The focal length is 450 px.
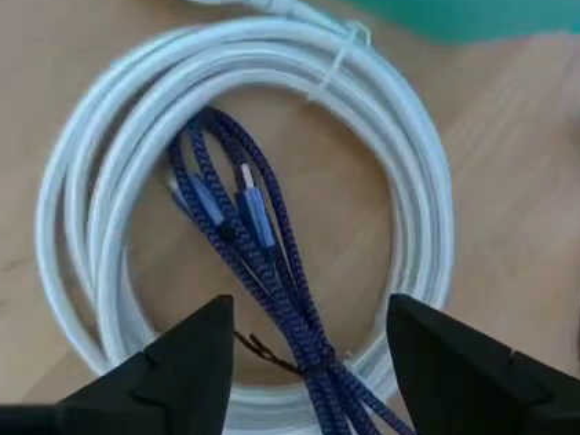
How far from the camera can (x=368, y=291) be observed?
16.5cm

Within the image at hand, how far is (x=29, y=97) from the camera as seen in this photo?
117mm

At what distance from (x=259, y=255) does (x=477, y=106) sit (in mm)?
106

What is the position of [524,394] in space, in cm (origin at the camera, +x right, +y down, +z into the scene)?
(3.2, 2.4, 6.2)

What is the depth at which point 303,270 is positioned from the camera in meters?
0.15

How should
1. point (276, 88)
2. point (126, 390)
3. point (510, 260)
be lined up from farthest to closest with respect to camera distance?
point (510, 260)
point (276, 88)
point (126, 390)

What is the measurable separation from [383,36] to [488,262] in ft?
0.33

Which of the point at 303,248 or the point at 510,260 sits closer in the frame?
the point at 303,248

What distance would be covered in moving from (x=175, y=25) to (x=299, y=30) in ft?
0.12

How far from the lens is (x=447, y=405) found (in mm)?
78

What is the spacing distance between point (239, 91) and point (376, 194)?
61 mm

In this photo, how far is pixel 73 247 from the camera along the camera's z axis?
0.401 feet

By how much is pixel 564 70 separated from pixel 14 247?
0.21 metres

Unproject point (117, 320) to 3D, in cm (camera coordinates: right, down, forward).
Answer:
(-4.8, 2.9, 12.1)

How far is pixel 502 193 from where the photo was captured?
0.606 feet

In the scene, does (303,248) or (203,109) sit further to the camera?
(303,248)

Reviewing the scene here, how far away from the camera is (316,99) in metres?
0.14

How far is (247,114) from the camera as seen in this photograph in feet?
0.46

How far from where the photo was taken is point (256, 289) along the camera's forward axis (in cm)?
13.3

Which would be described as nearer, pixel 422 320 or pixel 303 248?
pixel 422 320

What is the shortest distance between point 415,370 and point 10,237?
0.11 m

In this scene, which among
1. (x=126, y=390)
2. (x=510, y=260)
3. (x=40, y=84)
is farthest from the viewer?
(x=510, y=260)

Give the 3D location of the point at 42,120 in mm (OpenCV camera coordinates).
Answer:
(-68, -27, 119)
